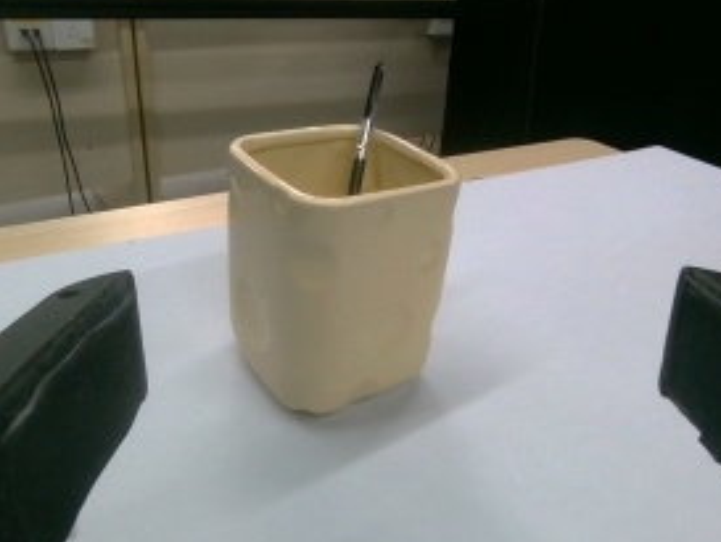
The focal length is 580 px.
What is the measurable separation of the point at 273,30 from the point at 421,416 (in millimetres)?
1461

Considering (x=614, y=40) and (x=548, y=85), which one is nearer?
(x=614, y=40)

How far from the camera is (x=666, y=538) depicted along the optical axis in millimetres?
226

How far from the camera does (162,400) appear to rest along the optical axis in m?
0.263

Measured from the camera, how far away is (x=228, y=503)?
22.0cm

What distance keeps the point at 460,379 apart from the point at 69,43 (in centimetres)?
127.3

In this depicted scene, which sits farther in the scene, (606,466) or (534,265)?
(534,265)

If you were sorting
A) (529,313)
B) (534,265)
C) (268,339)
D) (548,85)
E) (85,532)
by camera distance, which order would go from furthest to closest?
(548,85), (534,265), (529,313), (268,339), (85,532)

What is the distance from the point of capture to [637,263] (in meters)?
0.422

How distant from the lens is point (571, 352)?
32.4 centimetres

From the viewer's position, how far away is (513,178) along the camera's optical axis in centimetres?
55.2

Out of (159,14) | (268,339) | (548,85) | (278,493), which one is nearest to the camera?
(278,493)

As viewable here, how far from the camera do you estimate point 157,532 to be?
0.207 m

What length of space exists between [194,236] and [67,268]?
0.084 meters

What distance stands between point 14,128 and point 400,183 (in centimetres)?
126.4

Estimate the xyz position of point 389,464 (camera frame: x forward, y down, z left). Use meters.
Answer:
(0.245, 0.081, -0.012)

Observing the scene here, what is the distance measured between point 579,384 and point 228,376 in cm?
18.0

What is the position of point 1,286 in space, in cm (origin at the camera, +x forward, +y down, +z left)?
(32.3, 0.9, 20.7)

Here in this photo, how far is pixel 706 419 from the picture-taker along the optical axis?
85 mm

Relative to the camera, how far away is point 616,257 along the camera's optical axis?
16.83 inches

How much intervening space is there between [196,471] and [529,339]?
195 mm

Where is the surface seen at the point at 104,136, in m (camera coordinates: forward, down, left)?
(1.360, -0.326, 0.620)
